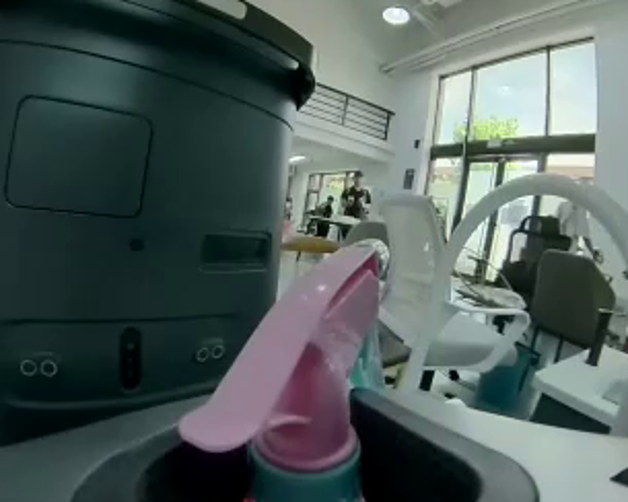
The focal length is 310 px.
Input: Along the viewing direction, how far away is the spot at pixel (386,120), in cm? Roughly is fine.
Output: 664 centimetres.
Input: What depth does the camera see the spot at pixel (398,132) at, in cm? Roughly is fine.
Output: Estimated at 653 centimetres.
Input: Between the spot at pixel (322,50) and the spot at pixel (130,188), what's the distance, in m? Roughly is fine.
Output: They're about 6.35 metres apart.
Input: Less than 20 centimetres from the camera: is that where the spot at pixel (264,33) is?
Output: No
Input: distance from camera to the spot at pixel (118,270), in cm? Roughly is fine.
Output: About 34 centimetres.
